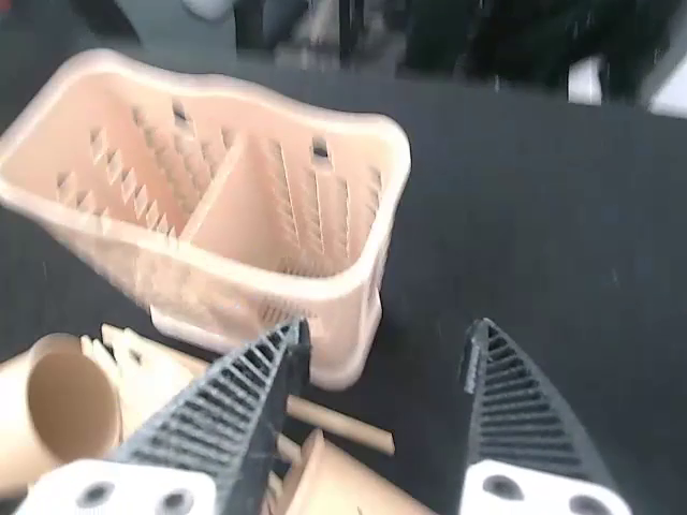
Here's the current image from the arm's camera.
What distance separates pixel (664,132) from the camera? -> I'd say 36.5cm.
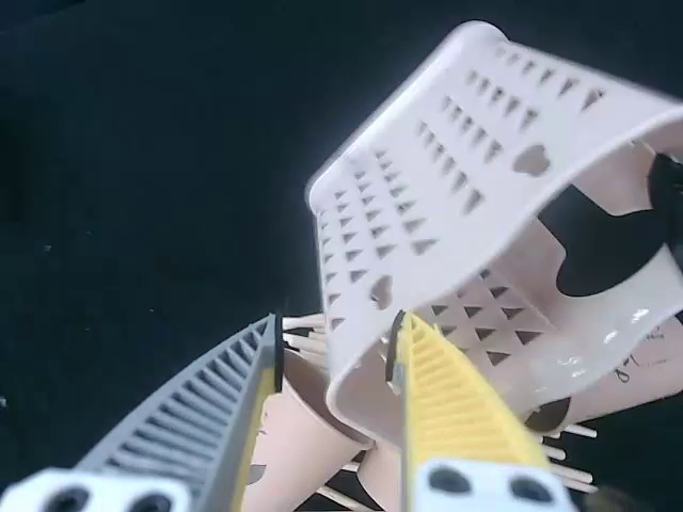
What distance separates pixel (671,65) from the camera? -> I'd say 35.3cm.
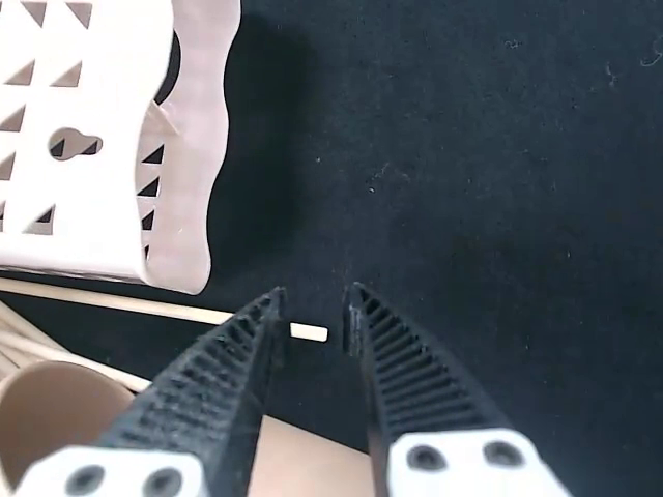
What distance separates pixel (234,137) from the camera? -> I'd say 22.4cm.
